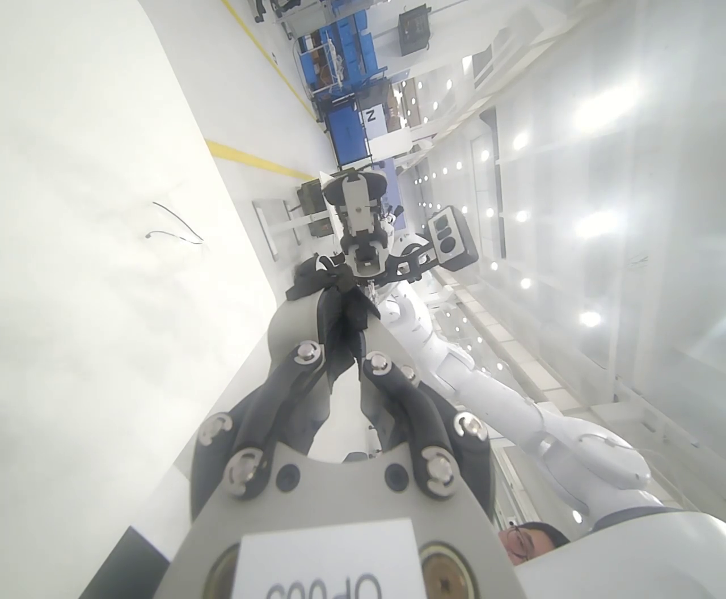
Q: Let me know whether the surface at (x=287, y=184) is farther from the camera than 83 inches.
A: Yes.
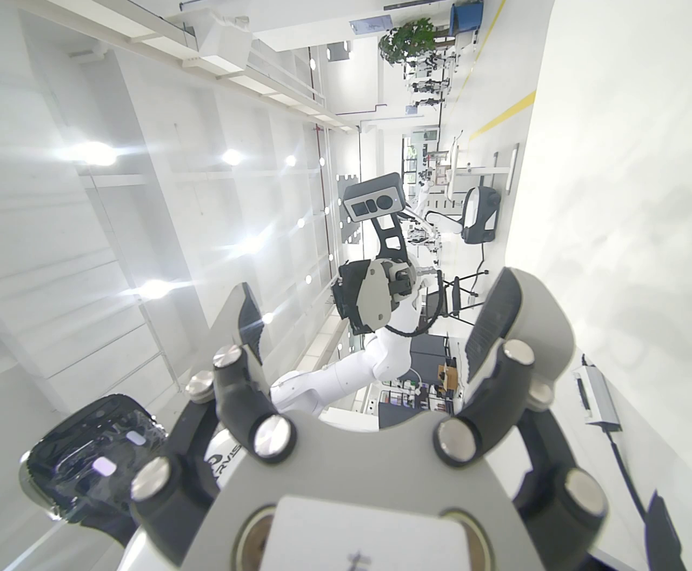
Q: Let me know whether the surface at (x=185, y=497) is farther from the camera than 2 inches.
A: Yes.
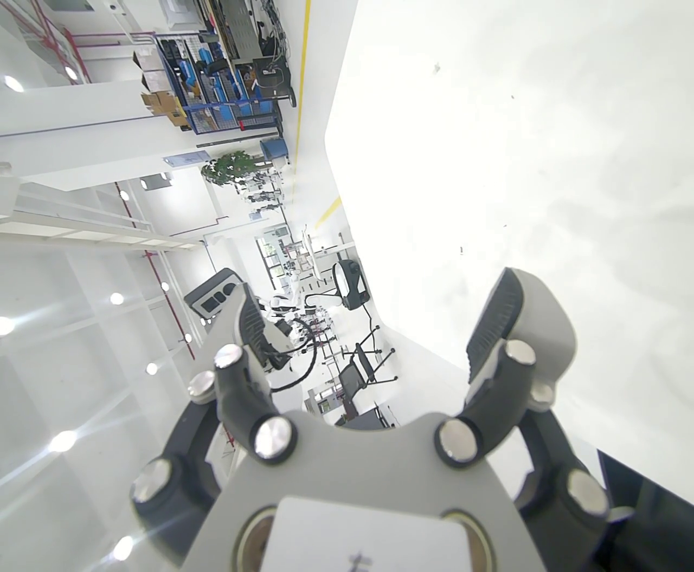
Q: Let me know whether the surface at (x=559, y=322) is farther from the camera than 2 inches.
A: Yes.
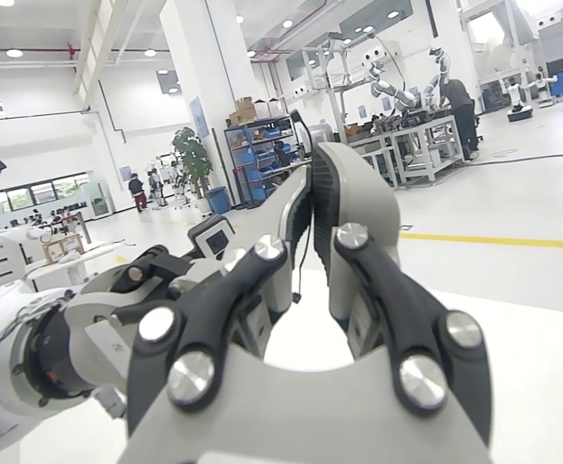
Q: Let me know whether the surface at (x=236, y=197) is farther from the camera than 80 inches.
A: Yes.
